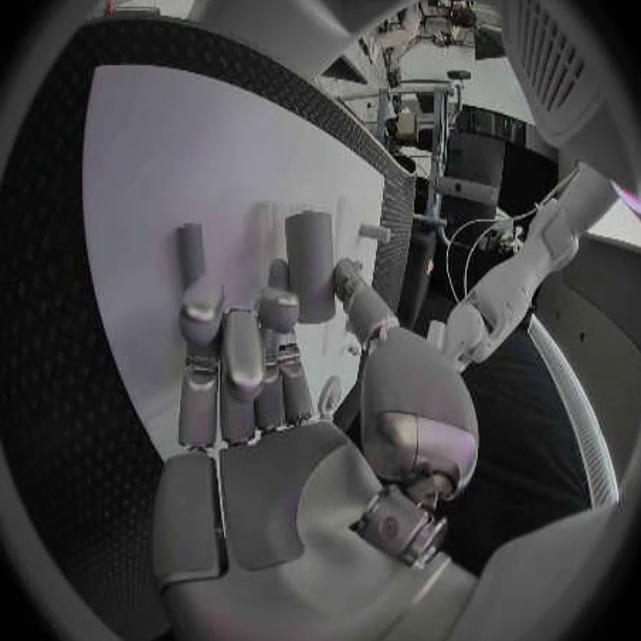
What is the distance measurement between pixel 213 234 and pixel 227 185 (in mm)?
28

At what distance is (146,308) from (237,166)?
9.2 cm

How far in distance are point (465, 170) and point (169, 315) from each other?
3.961ft

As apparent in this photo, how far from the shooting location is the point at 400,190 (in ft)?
1.327

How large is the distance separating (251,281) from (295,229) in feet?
0.158

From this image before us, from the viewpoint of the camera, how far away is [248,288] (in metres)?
0.140

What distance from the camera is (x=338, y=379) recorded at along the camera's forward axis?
0.330 m

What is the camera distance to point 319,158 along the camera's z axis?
16.0 cm

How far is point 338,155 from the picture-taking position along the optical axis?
0.181 meters

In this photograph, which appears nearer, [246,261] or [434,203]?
[246,261]

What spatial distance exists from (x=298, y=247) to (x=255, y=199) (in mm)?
45

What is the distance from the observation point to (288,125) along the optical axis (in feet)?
0.404

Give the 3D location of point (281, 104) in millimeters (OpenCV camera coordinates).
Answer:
(-31, -139, 113)

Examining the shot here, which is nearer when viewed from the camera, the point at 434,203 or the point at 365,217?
the point at 365,217

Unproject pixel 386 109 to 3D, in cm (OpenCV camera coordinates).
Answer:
(36.4, -90.6, 75.0)

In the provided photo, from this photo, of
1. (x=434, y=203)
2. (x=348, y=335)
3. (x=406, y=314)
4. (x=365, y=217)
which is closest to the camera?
(x=365, y=217)

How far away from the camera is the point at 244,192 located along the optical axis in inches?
4.49

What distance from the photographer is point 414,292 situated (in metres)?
1.258

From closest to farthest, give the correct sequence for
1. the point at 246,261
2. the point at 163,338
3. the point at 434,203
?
the point at 163,338 → the point at 246,261 → the point at 434,203

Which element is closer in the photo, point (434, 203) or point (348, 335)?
point (348, 335)

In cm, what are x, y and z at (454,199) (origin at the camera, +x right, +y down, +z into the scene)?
(72.9, -51.8, 80.4)

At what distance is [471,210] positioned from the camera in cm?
75.5

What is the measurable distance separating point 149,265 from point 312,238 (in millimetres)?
101
